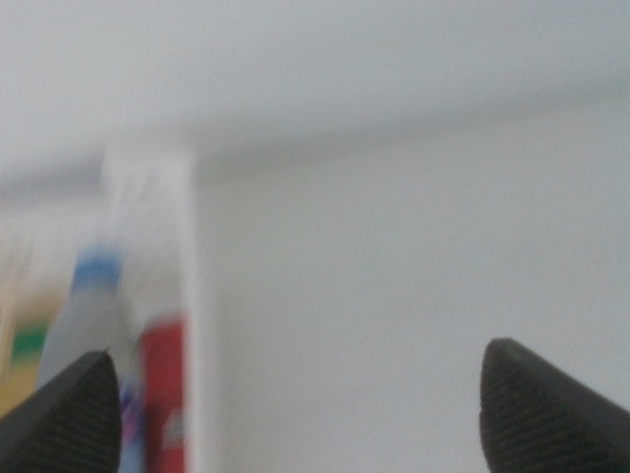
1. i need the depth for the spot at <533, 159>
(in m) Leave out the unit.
0.515
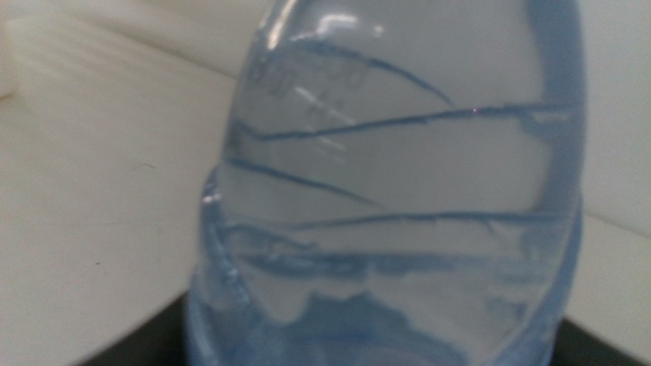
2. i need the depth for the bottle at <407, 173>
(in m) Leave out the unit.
0.270
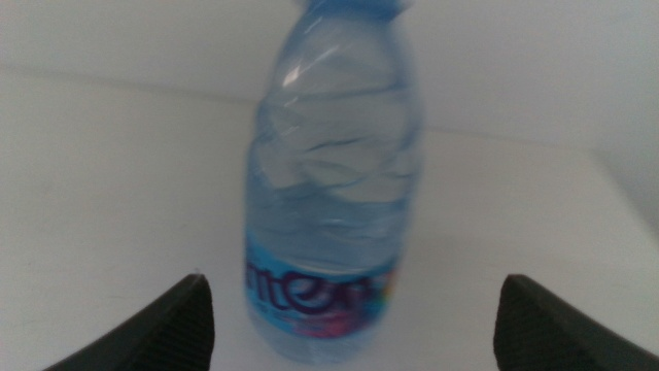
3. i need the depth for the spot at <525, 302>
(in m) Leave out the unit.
0.102
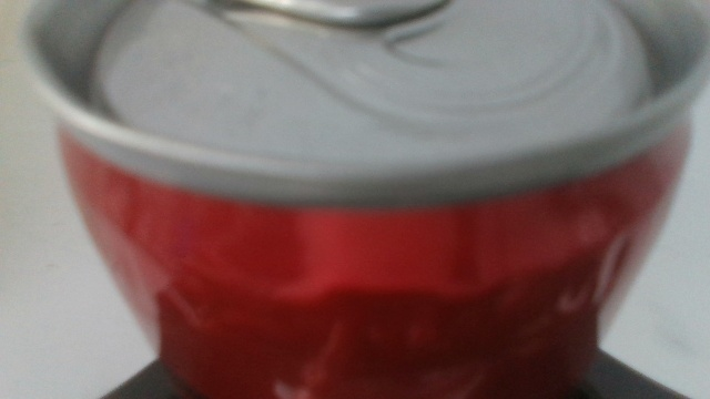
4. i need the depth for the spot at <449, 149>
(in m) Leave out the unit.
0.273
